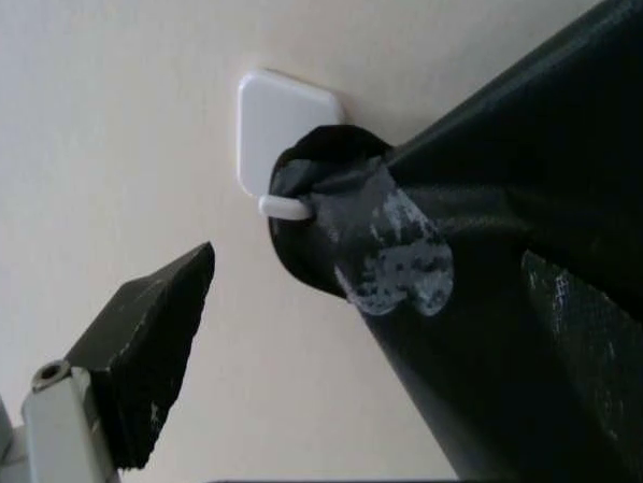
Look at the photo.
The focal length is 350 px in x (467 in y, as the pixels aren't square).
viewer distance to the spot at pixel (75, 61)	18.2 centimeters.
measured depth of the spot at pixel (170, 212)	21.0 centimeters.
the spot at pixel (502, 8) camera distance	12.5 centimeters.
the spot at pixel (185, 53) distance from viewpoint	16.3 centimeters.
d(the spot at pixel (306, 86), the spot at pixel (185, 53))	5.9 centimeters.
the spot at pixel (306, 86) depth value	15.5 centimeters.
the spot at pixel (362, 95) z distance from camera	15.2 centimeters.
the spot at pixel (75, 61) → the spot at pixel (362, 95) length	15.0 centimeters.
